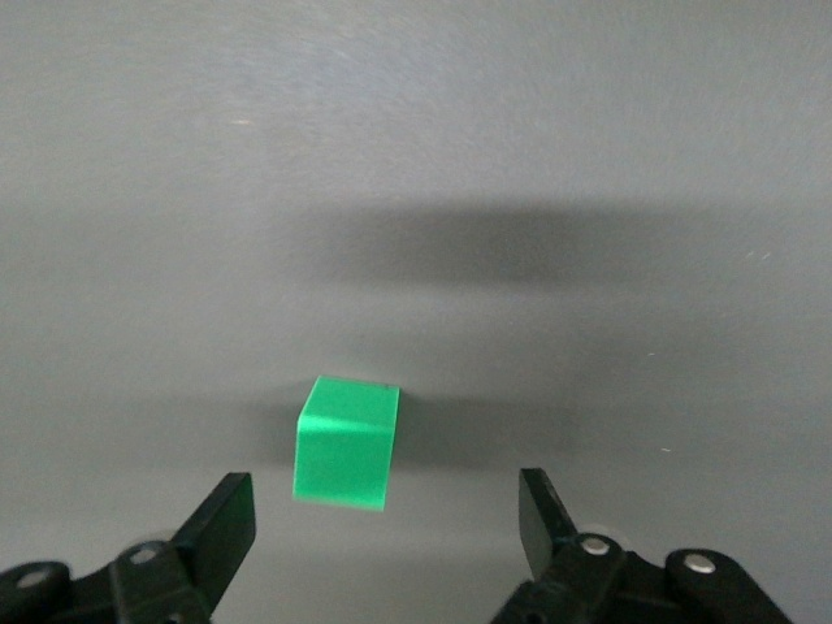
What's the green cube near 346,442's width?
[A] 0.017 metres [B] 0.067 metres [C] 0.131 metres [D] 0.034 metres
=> D
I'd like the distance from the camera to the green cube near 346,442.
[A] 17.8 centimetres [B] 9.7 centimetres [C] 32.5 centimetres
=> A
